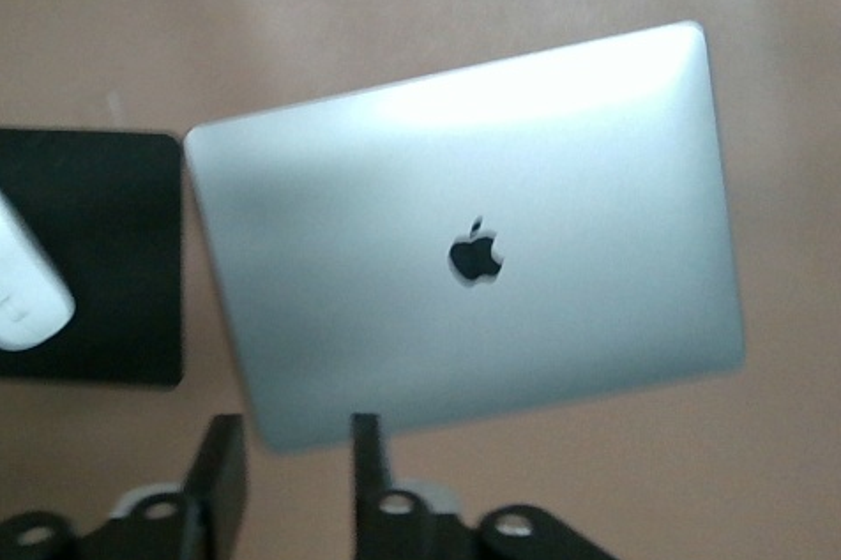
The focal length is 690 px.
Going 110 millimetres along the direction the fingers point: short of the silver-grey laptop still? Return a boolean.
true
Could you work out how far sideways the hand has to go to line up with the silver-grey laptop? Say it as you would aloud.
right by ninety-nine millimetres
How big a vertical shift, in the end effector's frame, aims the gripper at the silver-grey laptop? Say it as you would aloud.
up by fourteen millimetres
